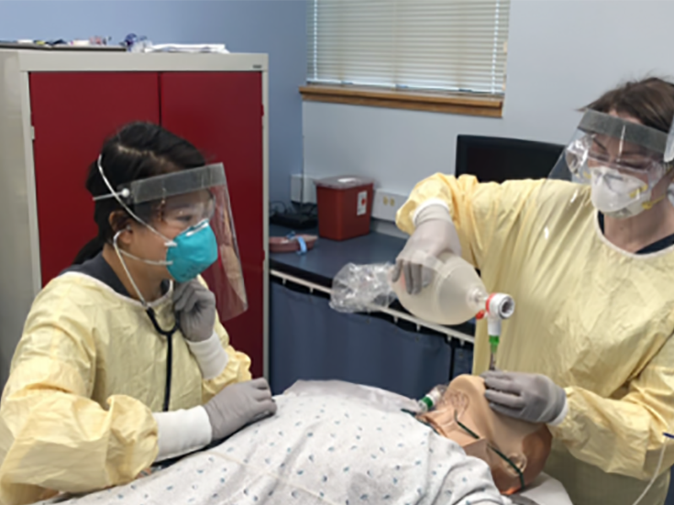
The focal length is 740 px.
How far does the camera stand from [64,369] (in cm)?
129

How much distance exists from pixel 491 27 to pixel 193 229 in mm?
1990

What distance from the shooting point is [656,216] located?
1587mm

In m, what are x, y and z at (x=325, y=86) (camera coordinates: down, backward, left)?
(-0.84, -3.73, 0.06)

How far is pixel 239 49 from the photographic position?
3488 mm

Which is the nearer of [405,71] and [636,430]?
[636,430]

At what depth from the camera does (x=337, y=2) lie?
3.62 m

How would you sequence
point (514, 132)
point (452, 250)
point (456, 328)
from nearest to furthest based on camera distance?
point (452, 250) → point (456, 328) → point (514, 132)

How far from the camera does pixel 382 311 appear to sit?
8.96 feet

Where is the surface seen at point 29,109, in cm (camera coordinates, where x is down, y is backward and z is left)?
(-45, -232, 97)

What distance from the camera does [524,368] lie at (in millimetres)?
1737

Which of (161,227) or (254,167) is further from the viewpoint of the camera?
(254,167)

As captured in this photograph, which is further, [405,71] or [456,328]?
[405,71]

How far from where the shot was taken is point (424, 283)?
1.63 m

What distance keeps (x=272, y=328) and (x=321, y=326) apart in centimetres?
34

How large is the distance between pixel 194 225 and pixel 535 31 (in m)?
1.84

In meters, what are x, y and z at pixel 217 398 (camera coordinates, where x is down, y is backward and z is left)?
(0.29, -1.48, 0.24)

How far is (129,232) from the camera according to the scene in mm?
1501

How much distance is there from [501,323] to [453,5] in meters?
1.98

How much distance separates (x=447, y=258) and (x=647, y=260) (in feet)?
1.37

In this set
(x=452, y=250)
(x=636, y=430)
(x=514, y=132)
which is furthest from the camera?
(x=514, y=132)

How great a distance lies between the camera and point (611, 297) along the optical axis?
1.60m

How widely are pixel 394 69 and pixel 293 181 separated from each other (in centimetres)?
80
